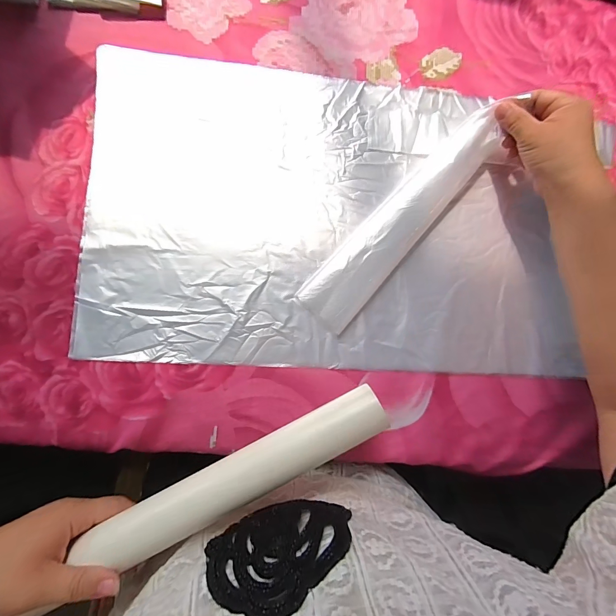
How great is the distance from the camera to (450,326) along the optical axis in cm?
33.0

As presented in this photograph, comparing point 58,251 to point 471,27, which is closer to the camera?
point 58,251

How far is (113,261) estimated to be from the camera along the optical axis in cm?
30.2

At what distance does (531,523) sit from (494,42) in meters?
0.561

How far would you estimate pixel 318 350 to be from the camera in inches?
12.51

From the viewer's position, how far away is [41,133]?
301mm

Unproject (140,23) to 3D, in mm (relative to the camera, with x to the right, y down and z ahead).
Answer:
(-169, -287, 321)

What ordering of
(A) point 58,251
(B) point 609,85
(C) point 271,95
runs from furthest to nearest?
1. (B) point 609,85
2. (C) point 271,95
3. (A) point 58,251

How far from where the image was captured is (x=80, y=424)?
0.294 meters

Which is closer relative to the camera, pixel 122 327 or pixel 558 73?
pixel 122 327

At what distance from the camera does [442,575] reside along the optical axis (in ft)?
0.666

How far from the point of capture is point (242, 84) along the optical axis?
0.327 metres

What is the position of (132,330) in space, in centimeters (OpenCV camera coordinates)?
(-16.6, 2.1, 30.2)

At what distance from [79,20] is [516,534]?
741mm

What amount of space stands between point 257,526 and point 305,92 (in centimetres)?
40.6

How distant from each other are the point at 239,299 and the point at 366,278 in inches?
5.03

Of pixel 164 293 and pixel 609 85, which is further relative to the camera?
pixel 609 85

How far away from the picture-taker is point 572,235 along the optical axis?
0.281 m

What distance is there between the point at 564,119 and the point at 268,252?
0.961 feet

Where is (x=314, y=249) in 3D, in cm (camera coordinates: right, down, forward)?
(0.7, -6.0, 32.4)

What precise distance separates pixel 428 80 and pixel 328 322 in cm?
29.0

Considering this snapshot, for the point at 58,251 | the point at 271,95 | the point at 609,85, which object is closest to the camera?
the point at 58,251

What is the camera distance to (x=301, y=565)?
207 mm
